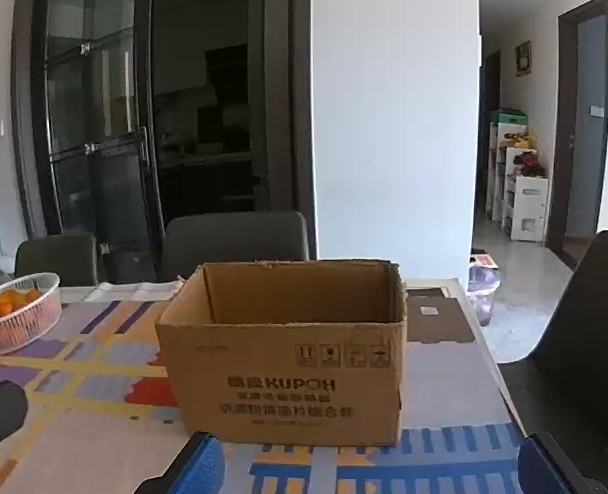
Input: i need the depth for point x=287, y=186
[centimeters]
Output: 171.8
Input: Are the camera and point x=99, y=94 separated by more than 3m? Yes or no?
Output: No.
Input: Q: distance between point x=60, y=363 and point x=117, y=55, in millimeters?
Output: 1597
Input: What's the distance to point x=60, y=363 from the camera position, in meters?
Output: 0.599
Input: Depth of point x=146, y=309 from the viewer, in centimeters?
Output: 77.5
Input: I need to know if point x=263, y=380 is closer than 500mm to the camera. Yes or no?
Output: Yes.
